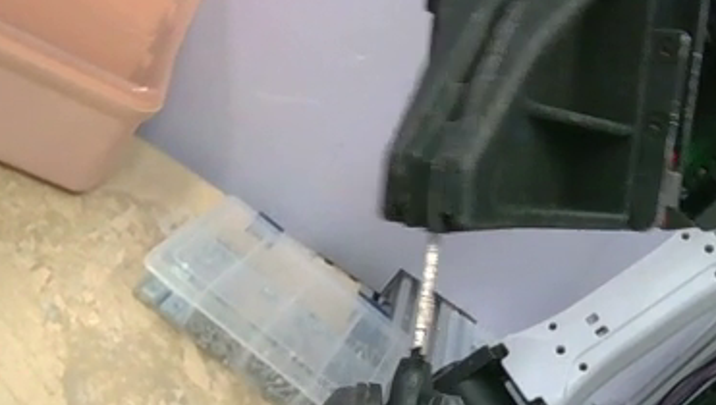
### Estimate the true distance between the surface at <145, 91> and the surface at <709, 280>. No need to be exact.
Around 16 inches.

### Estimate the true distance between the surface at <508, 365> and the surface at <298, 170>. No need to be exact.
Around 15 inches.

### Estimate the true distance between the surface at <230, 296> and the surface at <259, 49>. No need to be exact.
Around 10 inches.

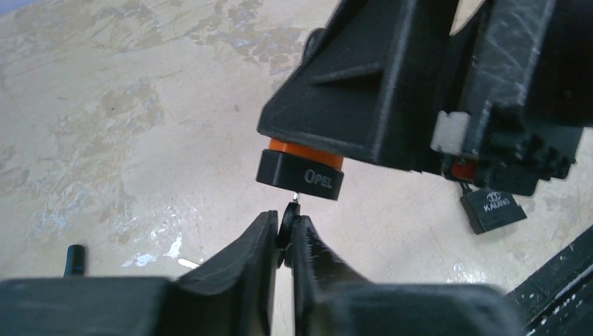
### Estimate the true distance between the surface at <579, 103> and the surface at <408, 220>. No need to be exact.
Around 12 inches.

### Estimate the true distance between the surface at <562, 46> and the surface at <289, 220>. No need to be exact.
Around 4 inches.

### Estimate the true distance between the surface at <400, 146> and the surface at <240, 231>. No need to be exact.
Around 3 inches.

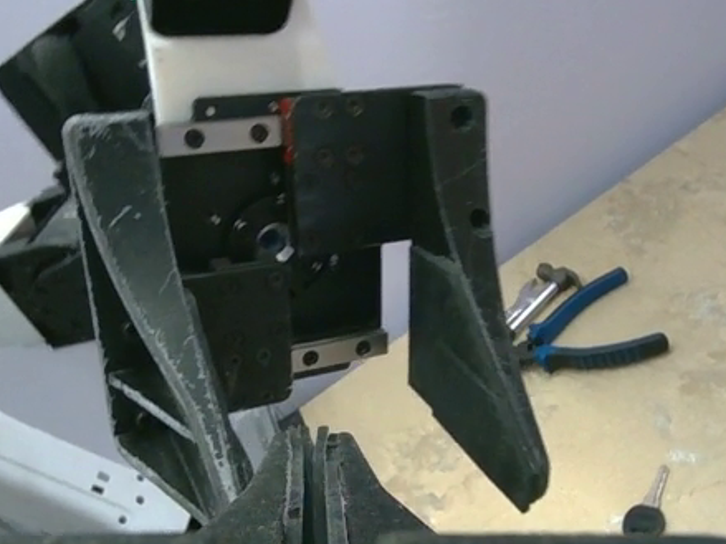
### Estimate the true distance between the surface at <227, 189> and the surface at <73, 113>. No need to be exact.
Around 3 inches.

### Estimate the true distance between the surface at <149, 300> and the surface at <32, 91>. No need to be exact.
Around 5 inches.

### Estimate the true distance between the surface at <409, 159> and the surface at <238, 356>. No need to be exact.
Around 3 inches.

